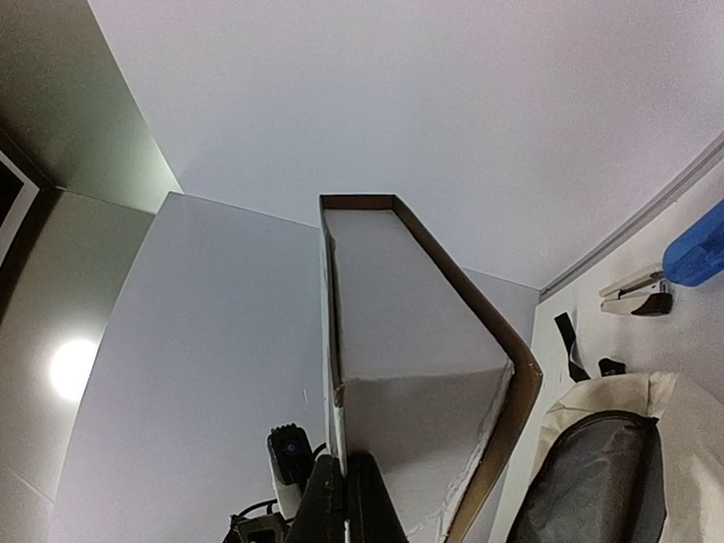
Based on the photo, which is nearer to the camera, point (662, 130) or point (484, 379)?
point (484, 379)

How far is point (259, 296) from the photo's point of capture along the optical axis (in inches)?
33.64

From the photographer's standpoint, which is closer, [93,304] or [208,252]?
[208,252]

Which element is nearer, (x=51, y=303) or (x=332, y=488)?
(x=332, y=488)

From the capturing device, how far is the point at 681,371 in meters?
0.32

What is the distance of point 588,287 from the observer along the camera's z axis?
24.01 inches

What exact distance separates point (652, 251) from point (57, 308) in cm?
173.1

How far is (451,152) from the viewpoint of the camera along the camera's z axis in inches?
22.09

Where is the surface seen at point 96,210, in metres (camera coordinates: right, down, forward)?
(-1.033, -0.246, 1.322)

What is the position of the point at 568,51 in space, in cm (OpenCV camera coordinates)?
(23.8, -24.5, 33.9)

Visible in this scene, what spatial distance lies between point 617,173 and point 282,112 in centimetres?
52.5

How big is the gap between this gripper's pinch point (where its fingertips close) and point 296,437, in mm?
262

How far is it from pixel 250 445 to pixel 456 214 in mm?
619

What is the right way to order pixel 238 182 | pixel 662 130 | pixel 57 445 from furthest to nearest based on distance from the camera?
pixel 57 445 > pixel 238 182 > pixel 662 130

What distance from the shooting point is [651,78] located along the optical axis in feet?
1.04

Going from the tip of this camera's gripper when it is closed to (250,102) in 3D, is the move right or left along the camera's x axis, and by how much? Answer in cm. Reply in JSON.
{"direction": "left", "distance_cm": 16.9}

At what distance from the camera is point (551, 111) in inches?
16.73

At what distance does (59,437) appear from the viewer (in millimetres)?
1025

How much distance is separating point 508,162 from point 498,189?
0.07m

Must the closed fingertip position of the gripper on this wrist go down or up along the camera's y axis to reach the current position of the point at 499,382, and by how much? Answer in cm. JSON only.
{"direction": "up", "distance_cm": 2.6}

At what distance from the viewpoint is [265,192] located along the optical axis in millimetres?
840

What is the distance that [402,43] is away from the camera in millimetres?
410

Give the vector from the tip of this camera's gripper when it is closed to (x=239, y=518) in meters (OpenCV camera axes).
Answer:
(-0.120, 0.202, 0.241)

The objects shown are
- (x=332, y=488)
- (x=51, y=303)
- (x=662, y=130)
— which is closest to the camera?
(x=332, y=488)

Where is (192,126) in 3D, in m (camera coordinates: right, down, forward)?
(-0.310, -0.281, 0.672)

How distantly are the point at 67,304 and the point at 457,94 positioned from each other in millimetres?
1465

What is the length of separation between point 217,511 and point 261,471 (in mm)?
138
